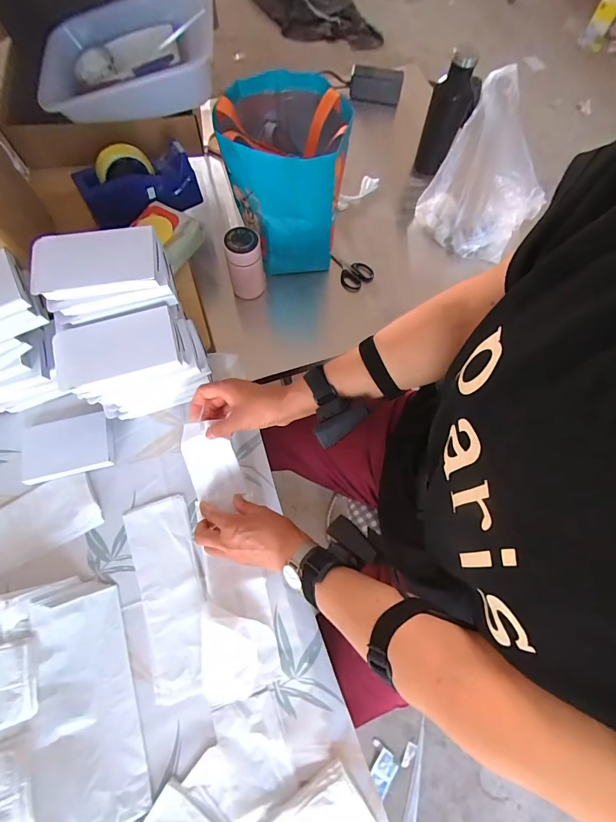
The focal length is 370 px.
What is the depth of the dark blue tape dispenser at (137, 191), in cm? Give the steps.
Edge pixels: (84, 201), (194, 170)
Physical size: about 20.7 cm
Size in the image = sqrt((194 - 84)^2 + (201 - 170)^2) = 114 px
Depth = focal length * physical size / size in the image = 370 * 20.7 / 114 = 67.2 cm
